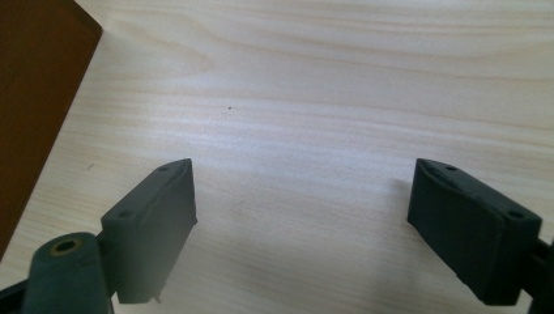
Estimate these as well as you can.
**Question:** distance camera the spot at pixel [32, 98]
**Answer:** Roughly 145 millimeters.

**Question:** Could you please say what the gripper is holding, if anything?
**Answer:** Nothing at all.

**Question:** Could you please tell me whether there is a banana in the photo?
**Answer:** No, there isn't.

**Question:** How far back from the lens is point [471, 109]?
**Answer:** Roughly 121 millimeters.

**Question:** Say whether point [272, 219] is located less than 61 millimeters from the camera that shot this. Yes or no?
**Answer:** No.

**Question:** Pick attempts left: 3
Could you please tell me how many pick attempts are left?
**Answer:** There are 3 pick attempts left.

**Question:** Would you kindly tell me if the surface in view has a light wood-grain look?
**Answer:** Yes, the surface has a pale wood-grain look.

